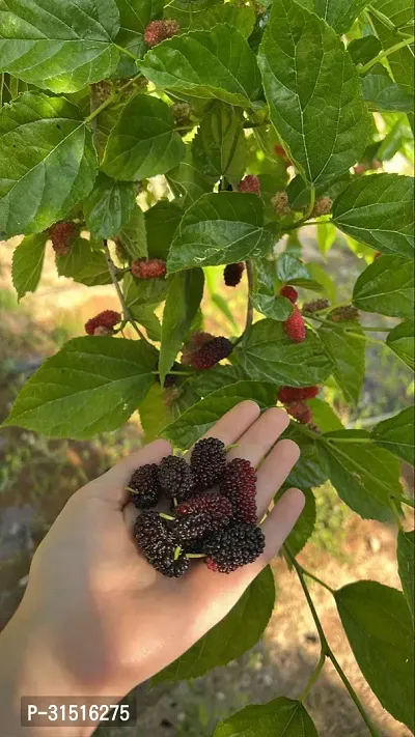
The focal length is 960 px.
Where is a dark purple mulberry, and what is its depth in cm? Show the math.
Pixel: (233, 547)
Endpoints: (206, 561), (263, 533)
Span in pixels = √((263 − 206)² + (561 − 533)²) = 64 px
Actual span ≈ 2.7 cm
Depth = focal length × actual span / span in pixels = 960 × 2.7 / 64 = 40.5 cm
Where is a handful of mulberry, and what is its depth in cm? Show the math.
Pixel: (197, 511)
Endpoints: (131, 499), (256, 521)
Span in pixels = √((256 − 131)² + (521 − 499)²) = 127 px
Actual span ≈ 5.7 cm
Depth = focal length × actual span / span in pixels = 960 × 5.7 / 127 = 43.1 cm
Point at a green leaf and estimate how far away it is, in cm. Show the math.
Pixel: (227, 633)
Endpoints: (153, 684), (274, 590)
Span in pixels = √((274 − 153)² + (684 − 590)²) = 153 px
Actual span ≈ 7.2 cm
Depth = focal length × actual span / span in pixels = 960 × 7.2 / 153 = 45.2 cm
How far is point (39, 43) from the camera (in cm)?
35.8
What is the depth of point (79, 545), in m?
0.419
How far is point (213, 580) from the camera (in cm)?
42.7
